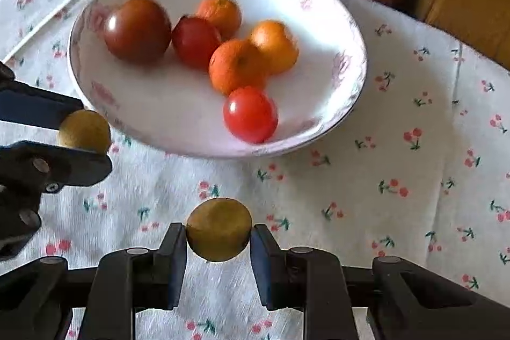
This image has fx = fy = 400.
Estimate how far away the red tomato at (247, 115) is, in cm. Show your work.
Real size ≈ 2.8 cm
Endpoints: (223, 115), (277, 115)
Size in pixels = 277 - 223 = 54 px
Distance = focal length · real size / size in pixels = 400 · 2.8 / 54 = 20.7 cm
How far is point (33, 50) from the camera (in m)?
0.265
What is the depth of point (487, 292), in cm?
17.5
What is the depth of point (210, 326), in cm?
17.2
